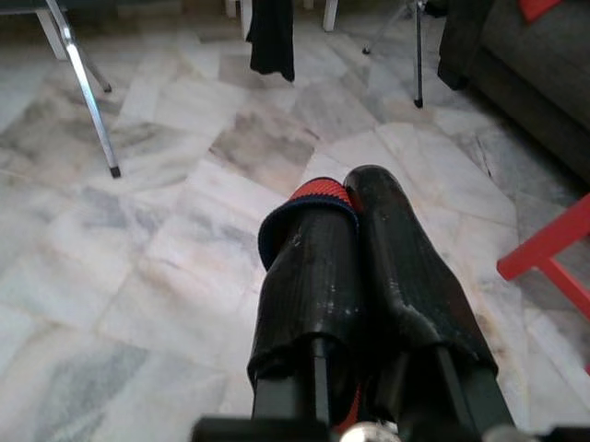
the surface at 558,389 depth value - 792 mm
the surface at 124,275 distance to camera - 857 mm
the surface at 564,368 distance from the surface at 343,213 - 1010 mm
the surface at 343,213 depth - 71 mm
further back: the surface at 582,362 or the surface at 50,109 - the surface at 50,109
